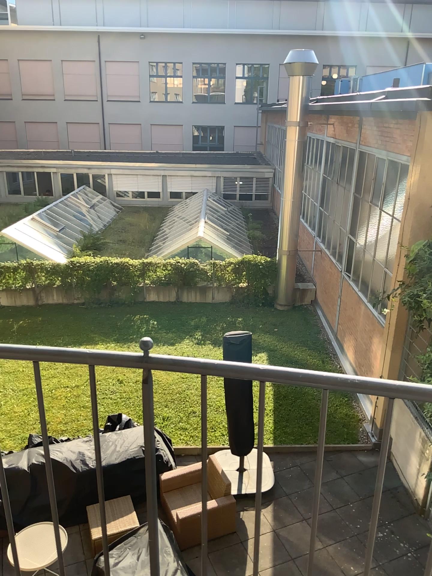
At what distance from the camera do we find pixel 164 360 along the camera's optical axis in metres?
1.02

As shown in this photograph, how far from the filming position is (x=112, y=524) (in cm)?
118

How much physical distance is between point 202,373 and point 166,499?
35 centimetres

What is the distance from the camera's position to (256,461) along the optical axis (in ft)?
3.48

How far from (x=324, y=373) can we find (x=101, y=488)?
0.61 m

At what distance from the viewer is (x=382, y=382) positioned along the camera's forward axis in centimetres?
93

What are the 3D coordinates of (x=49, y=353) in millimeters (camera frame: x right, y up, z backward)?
(-366, -146, -1045)

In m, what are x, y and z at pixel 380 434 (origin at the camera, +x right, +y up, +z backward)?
(0.34, -0.31, -1.00)

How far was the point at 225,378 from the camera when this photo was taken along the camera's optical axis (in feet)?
3.32

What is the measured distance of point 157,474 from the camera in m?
1.14

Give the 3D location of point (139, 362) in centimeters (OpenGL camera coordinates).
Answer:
(-17, -16, -102)

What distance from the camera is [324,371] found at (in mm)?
1605

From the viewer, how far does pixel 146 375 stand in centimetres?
104

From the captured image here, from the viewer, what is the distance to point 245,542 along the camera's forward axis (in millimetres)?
1130
